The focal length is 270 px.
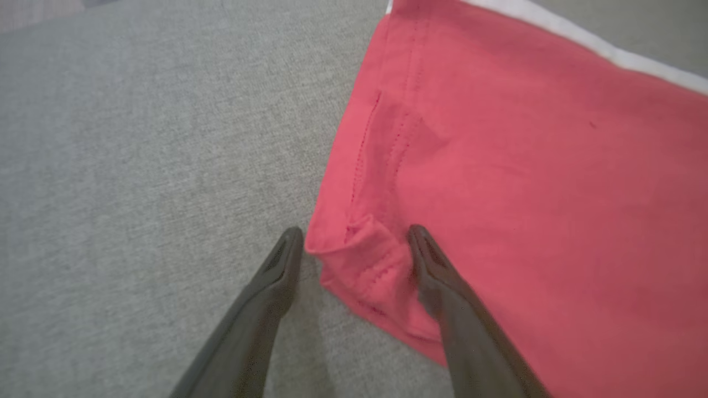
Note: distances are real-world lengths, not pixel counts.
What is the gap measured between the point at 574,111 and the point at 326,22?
0.13 meters

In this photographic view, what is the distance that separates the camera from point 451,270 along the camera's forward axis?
7.9 centimetres

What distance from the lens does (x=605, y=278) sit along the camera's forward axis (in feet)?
0.30

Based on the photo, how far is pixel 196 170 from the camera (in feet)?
0.35

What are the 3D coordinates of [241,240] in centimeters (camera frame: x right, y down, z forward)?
(-4.1, 1.1, 9.9)

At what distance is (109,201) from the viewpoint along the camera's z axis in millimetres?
100

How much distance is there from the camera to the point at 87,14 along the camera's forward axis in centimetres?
14.5

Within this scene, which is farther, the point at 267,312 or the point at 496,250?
the point at 496,250

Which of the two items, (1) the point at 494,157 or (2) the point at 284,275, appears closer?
(2) the point at 284,275

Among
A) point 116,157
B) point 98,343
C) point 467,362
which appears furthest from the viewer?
point 116,157

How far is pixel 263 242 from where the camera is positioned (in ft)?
0.33

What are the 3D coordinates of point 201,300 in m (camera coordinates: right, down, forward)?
(-0.052, 0.031, 0.091)

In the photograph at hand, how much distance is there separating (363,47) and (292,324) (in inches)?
5.39

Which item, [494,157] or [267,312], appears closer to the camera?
[267,312]

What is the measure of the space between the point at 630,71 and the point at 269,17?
0.596 feet

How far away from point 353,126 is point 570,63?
10.3cm

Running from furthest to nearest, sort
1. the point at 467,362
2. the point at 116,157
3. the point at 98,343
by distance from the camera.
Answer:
the point at 116,157 > the point at 98,343 > the point at 467,362

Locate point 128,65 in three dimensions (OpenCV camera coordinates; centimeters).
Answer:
(-11.1, -7.2, 12.8)

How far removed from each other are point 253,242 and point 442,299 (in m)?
0.07

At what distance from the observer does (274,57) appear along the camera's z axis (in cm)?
13.4

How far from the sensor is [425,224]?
98 millimetres

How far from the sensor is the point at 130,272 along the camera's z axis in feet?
0.30

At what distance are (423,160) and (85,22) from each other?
0.662 feet
